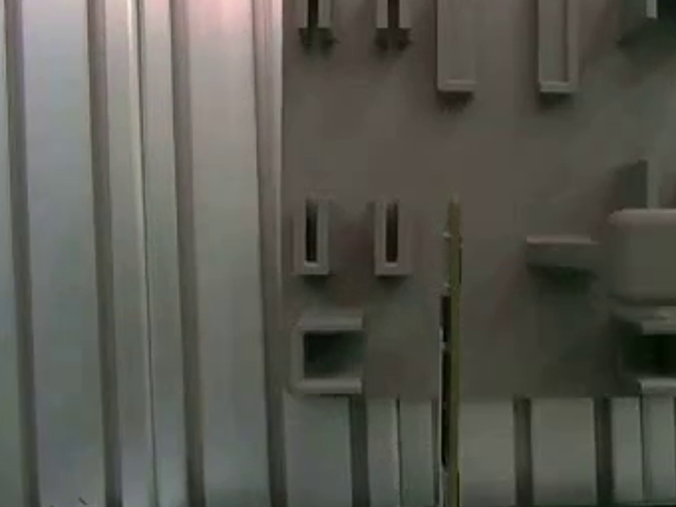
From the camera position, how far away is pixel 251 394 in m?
0.382

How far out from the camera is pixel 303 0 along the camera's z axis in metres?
0.352

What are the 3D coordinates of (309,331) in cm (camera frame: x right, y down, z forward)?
(-1.2, 3.3, 33.7)

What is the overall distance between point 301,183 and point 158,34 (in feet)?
0.331

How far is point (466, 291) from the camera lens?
0.370 metres

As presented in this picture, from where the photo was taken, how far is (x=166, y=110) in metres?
0.385

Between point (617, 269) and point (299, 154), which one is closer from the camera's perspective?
point (617, 269)

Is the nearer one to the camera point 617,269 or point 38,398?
point 617,269

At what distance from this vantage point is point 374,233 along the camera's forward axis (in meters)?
0.371

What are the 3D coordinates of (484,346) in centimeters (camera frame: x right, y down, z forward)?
(7.0, 4.4, 37.1)

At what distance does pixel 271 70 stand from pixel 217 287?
4.22 inches

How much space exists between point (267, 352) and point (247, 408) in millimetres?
28

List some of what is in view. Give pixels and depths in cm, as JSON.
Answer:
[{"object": "tray", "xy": [502, 156], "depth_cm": 36.9}]

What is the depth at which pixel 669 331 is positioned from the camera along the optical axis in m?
0.330

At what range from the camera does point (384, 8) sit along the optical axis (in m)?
0.350

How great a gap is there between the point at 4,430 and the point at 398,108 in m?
0.243

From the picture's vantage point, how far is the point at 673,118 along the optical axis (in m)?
0.365
